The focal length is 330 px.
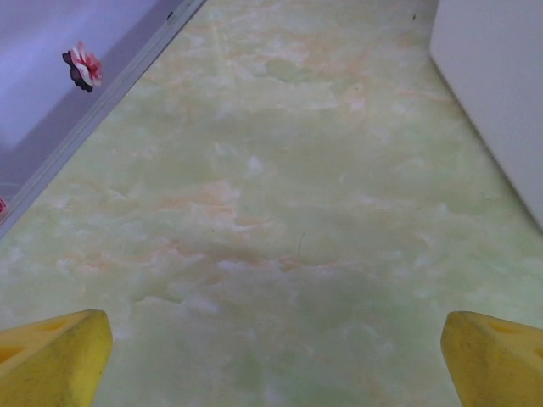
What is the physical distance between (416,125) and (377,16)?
5.44 inches

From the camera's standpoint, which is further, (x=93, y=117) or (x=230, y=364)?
(x=93, y=117)

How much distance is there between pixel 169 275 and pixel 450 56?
9.09 inches

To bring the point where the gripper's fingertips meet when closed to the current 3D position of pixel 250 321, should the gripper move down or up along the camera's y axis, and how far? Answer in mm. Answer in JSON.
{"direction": "down", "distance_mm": 29}

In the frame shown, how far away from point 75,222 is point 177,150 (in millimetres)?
80

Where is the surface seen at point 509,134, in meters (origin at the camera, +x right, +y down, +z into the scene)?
(0.131, -0.038, 0.181)

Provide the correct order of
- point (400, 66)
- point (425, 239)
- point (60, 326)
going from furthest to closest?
point (400, 66) → point (425, 239) → point (60, 326)

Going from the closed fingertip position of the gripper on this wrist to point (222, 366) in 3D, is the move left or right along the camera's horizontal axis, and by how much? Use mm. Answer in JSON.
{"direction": "left", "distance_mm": 24}

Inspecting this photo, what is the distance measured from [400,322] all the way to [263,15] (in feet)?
0.971

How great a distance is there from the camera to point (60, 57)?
297 mm

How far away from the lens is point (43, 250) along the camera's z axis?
0.199m

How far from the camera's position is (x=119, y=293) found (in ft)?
0.588

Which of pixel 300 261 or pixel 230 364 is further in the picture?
pixel 300 261

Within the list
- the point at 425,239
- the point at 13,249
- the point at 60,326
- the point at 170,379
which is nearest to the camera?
the point at 60,326

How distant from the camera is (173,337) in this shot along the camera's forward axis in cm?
16.4

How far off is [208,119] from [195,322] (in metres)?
0.147

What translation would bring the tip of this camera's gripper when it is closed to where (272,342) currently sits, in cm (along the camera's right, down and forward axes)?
(0.0, 3.7, 6.3)

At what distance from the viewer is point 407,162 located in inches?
8.18

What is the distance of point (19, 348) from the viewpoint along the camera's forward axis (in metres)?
0.069

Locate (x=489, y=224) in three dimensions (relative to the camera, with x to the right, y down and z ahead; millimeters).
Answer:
(119, 11, 180)

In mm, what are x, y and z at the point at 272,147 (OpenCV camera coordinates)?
(1, -37, 225)

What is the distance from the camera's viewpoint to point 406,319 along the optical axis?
0.158 m

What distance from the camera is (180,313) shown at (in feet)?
0.560

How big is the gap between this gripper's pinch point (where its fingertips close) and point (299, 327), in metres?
0.074

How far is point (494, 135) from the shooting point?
19.5 centimetres

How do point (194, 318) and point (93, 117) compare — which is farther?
point (93, 117)

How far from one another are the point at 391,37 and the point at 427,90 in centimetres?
7.0
